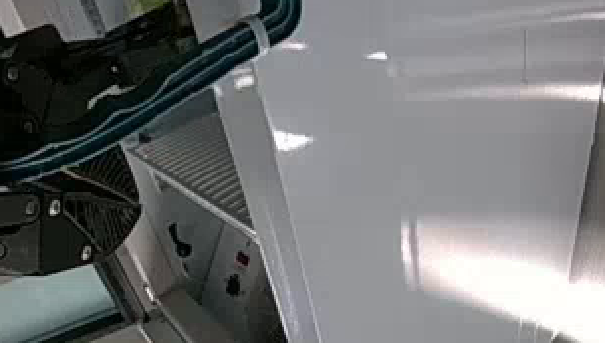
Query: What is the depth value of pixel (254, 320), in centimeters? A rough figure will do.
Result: roughly 72 centimeters
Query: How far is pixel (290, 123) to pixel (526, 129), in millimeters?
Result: roughly 321 millimeters
